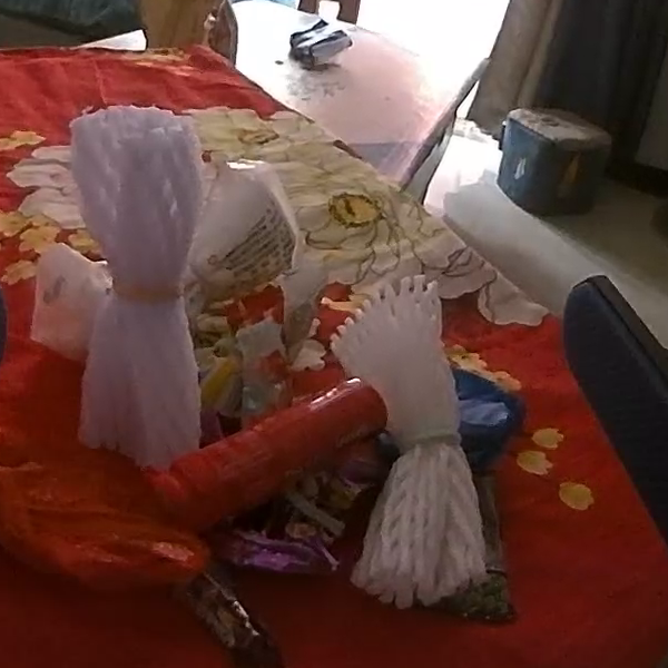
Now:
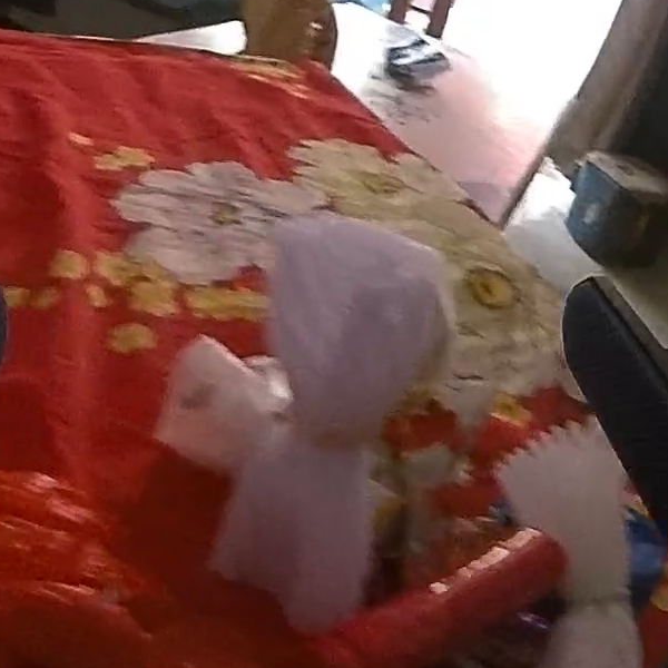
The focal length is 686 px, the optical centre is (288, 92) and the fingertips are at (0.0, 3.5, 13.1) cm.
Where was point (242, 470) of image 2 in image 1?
[89, 343]
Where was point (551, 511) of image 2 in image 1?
[376, 367]
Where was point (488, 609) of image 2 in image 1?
[308, 444]
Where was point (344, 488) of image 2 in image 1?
[164, 339]
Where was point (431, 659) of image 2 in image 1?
[258, 490]
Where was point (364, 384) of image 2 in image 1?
[150, 233]
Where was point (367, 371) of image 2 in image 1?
[148, 219]
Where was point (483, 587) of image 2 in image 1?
[302, 424]
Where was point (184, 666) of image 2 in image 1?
[35, 494]
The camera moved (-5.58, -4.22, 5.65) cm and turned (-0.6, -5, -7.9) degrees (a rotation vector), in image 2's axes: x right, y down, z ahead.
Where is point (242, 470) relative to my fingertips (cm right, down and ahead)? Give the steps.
In image 1: (89, 343)
Lens distortion: too large to triangulate
Depth ≈ 21.3 cm
Right of the camera ≈ -1.6 cm
Down from the camera ≈ 13.2 cm
Offset = (right, down, depth) − fingertips = (-1.6, 13.2, 21.3) − (0.0, 3.5, 13.1) = (-1.6, 9.7, 8.2) cm
Between the fingers? no
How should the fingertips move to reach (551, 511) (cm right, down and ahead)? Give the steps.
In image 1: (376, 367)
Lens distortion: too large to triangulate
Depth ≈ 21.1 cm
Right of the camera ≈ 10.0 cm
Down from the camera ≈ 15.9 cm
Offset = (right, down, depth) − fingertips = (10.0, 15.9, 21.1) − (0.0, 3.5, 13.1) = (10.0, 12.4, 8.0) cm
Between the fingers? no
